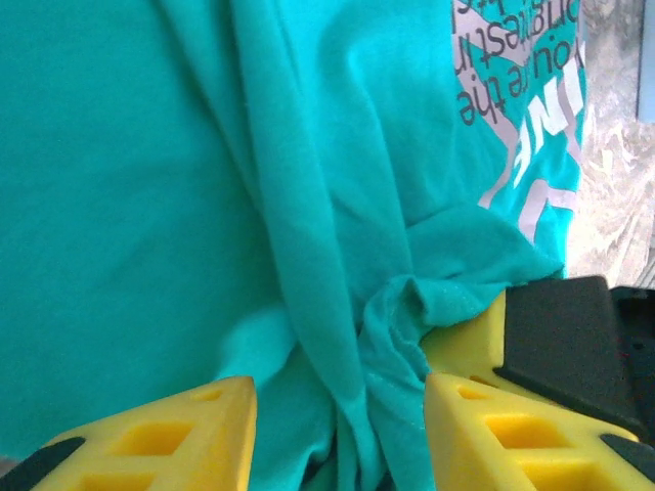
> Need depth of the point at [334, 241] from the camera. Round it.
11 cm.
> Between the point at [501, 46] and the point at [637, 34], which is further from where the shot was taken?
The point at [637, 34].
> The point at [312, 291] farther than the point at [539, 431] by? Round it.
4 cm.
